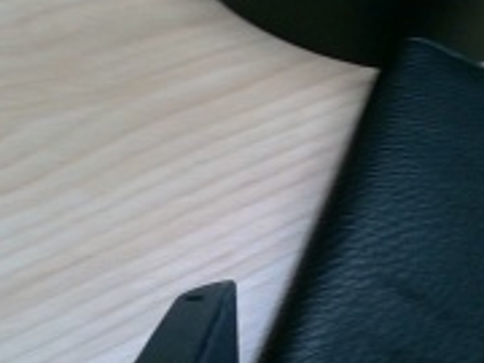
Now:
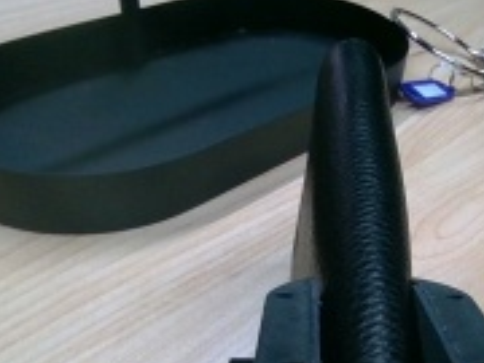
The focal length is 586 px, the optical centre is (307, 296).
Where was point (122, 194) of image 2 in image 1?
[430, 25]
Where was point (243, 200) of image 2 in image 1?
out of view
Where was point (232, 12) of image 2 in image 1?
out of view
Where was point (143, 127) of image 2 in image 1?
out of view
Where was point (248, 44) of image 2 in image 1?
out of view
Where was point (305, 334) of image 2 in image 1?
on the gripper
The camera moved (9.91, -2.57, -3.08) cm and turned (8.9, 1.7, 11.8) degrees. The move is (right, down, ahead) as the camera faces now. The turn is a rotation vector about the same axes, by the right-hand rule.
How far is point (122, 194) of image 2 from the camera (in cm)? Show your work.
In image 1: (430, 25)
Lens distortion: small
Without the rotation = (430, 25) rotated by (-8.9, -1.7, -11.8) degrees = (360, 113)
Parallax in x = 360 - 122 = 238 px
Pixels from centre = 360 - 307 = 53 px
Depth = (focal length * move right - pixels from centre * move ahead) / parallax = (586 * 9.91 - 53 * (-3.08)) / 238 = (5807.26 - (-163.24)) / 238 = 5970.5 / 238 = 25.1 cm
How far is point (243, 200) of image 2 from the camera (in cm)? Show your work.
In image 1: out of view, so can't triangulate
Depth by eye ~ 28.6 cm
